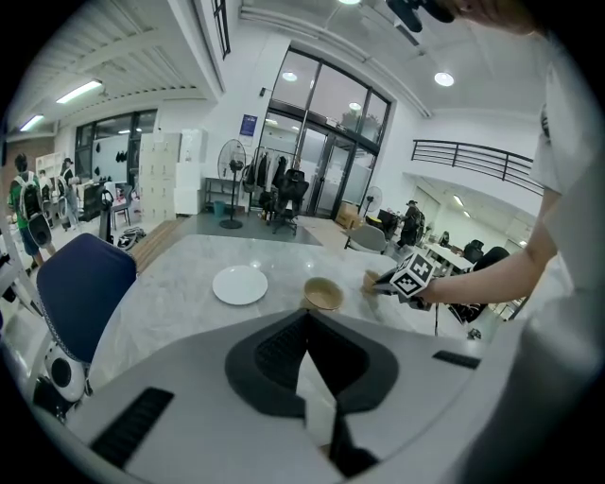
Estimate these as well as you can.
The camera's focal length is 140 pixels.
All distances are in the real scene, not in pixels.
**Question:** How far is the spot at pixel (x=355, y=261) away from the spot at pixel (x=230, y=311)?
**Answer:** 0.59 metres

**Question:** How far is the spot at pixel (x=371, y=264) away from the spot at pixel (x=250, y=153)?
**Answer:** 3.22 metres

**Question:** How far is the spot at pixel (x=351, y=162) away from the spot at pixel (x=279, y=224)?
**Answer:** 2.89 metres

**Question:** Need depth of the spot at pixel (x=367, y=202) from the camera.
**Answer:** 4.20 metres

